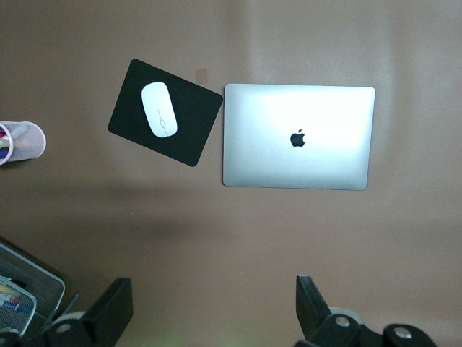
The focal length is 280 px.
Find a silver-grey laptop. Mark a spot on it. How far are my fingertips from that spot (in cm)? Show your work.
Where the fingertips would meet: pixel (215, 282), depth ≈ 16.4 cm
Silver-grey laptop: pixel (294, 136), depth ≈ 57.6 cm
Forward = object depth - fingertip depth = 57.6 - 16.4 = 41.2 cm
Right of the fingertips ≈ 13.6 cm
Down from the fingertips ≈ -14.4 cm
Distance = sqrt(forward^2 + right^2 + down^2) = sqrt(41.2^2 + 13.6^2 + (-14.4)^2) = 45.7 cm
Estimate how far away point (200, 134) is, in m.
0.588
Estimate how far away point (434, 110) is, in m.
0.561
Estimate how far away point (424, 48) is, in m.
0.544
